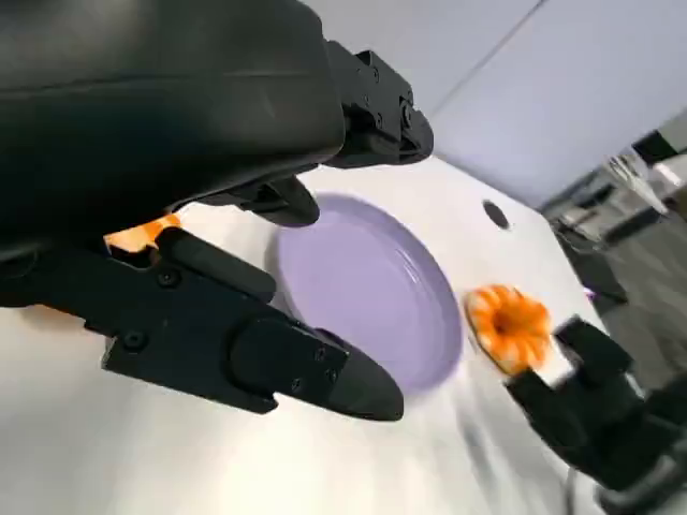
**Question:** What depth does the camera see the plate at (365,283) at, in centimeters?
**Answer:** From the viewpoint of this photo, the plate at (365,283) is 38.6 centimeters away.

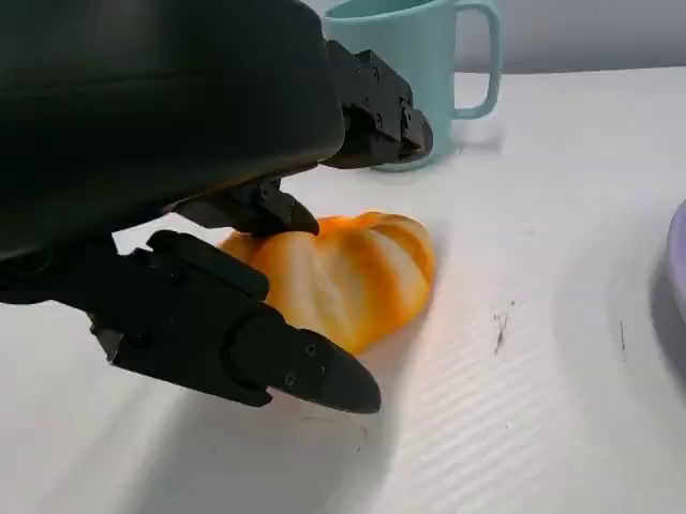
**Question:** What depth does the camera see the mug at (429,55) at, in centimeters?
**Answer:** From the viewpoint of this photo, the mug at (429,55) is 23.2 centimeters away.

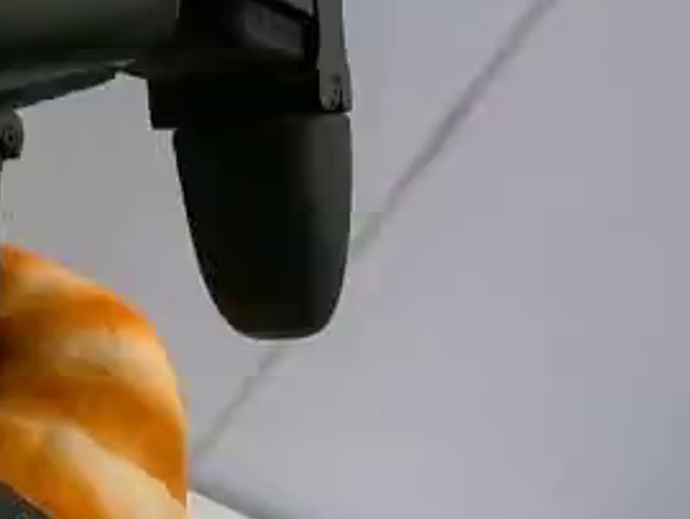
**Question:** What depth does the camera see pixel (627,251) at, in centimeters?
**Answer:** From the viewpoint of this photo, pixel (627,251) is 64.8 centimeters away.

